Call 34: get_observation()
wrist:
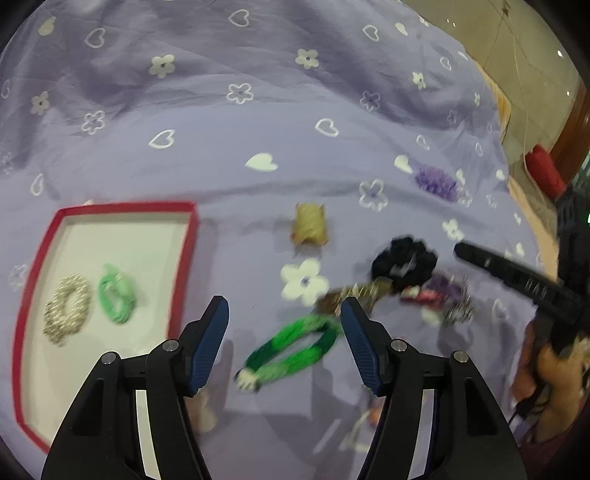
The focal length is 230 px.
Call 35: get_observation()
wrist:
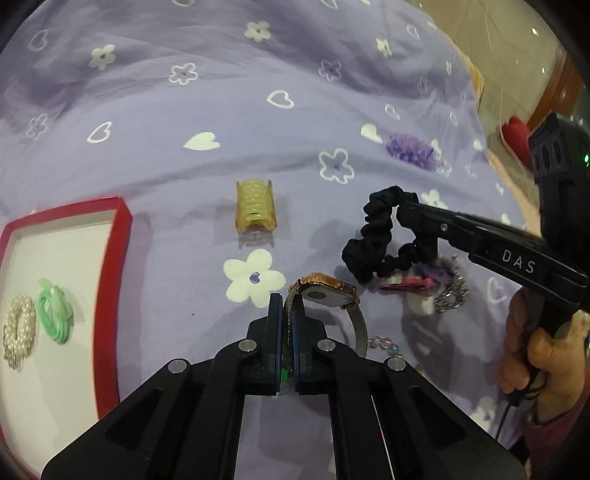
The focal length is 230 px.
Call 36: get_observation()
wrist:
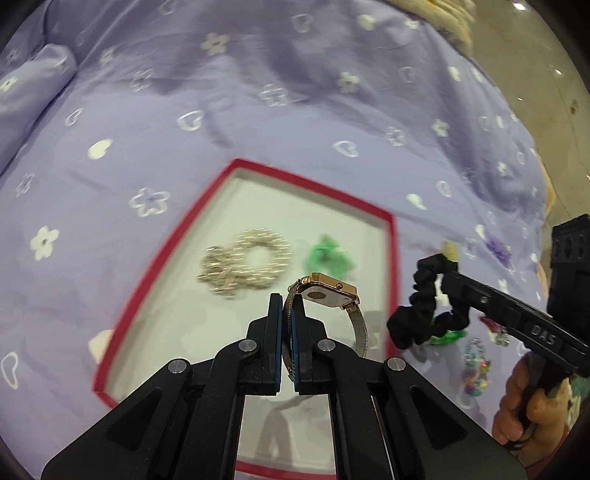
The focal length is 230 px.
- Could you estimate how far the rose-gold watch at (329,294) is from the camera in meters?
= 0.119
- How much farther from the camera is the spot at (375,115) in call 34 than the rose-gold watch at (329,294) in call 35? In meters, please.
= 0.242
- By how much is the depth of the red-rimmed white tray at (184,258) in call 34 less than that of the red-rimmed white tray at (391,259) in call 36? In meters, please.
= 0.057
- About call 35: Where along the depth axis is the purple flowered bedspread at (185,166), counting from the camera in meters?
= 0.189
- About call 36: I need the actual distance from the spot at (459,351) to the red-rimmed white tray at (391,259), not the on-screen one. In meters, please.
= 0.158
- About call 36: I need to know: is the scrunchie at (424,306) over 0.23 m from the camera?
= no
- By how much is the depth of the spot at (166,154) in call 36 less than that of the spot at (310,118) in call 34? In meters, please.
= 0.076
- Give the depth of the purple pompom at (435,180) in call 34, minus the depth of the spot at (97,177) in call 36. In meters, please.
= 0.087
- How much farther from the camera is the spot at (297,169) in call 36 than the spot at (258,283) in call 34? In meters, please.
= 0.095
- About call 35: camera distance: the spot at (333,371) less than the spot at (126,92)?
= yes
